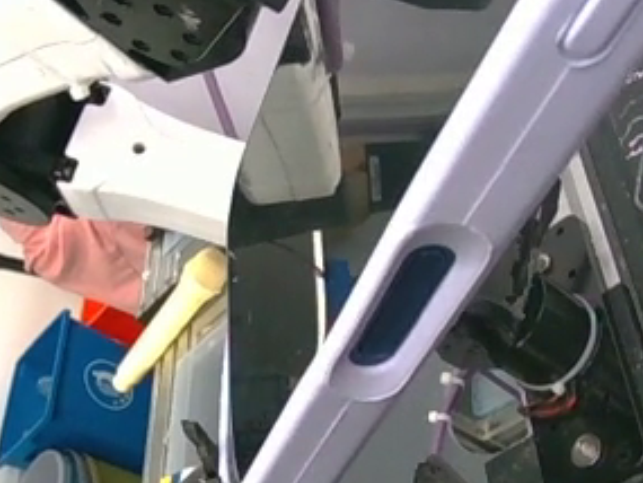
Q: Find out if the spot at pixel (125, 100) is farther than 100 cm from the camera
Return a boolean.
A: False
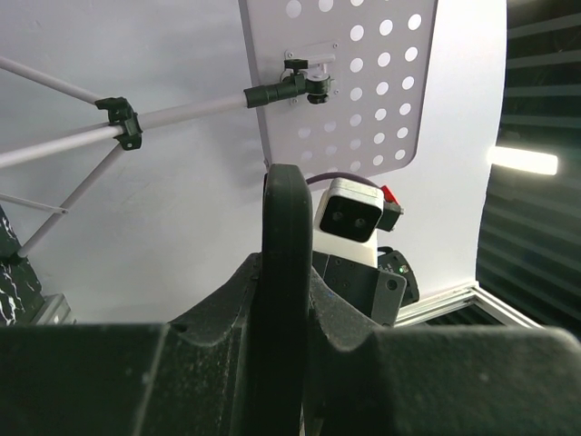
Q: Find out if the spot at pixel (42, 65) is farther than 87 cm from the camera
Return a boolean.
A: False
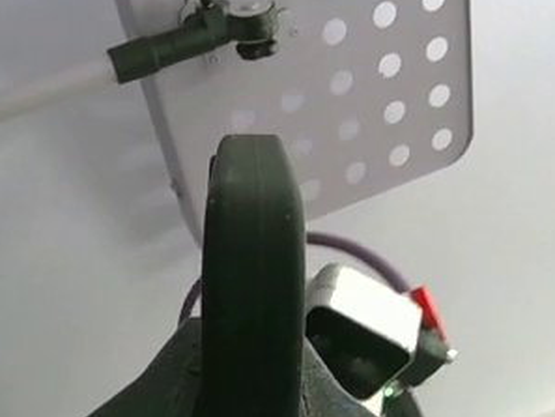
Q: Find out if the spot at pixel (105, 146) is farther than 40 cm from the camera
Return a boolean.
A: True
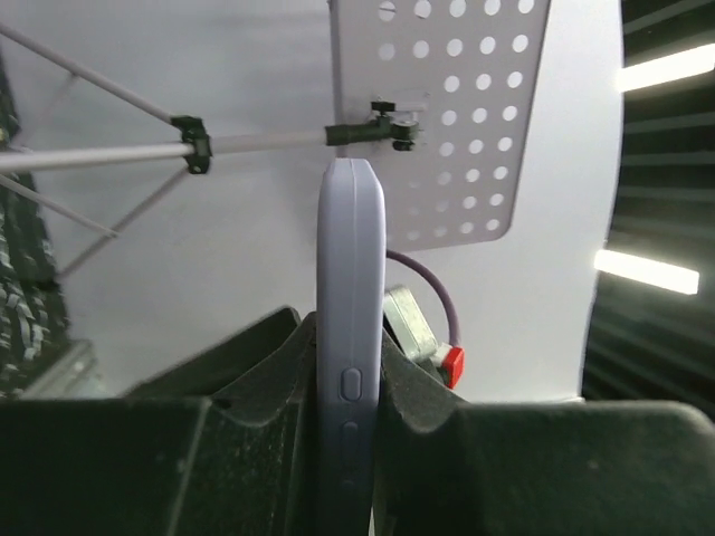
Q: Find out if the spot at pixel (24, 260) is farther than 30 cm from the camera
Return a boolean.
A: True
